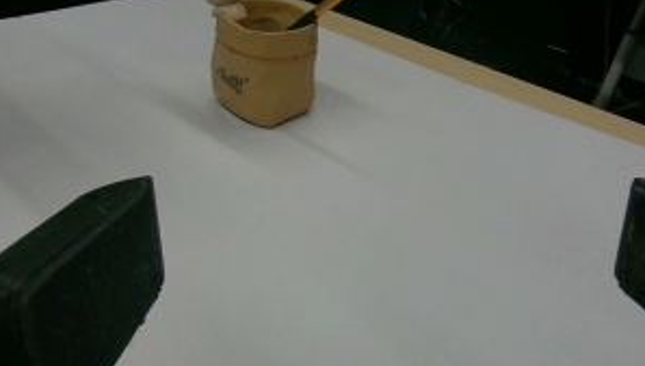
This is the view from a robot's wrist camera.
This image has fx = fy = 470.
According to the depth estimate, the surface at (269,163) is 0.327 meters from the camera.
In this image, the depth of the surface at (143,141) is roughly 0.340 meters.
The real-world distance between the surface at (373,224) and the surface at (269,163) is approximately 0.089 meters.
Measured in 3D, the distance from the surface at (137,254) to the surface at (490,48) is 2.011 meters.
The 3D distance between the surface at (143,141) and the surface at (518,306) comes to 0.266 meters.
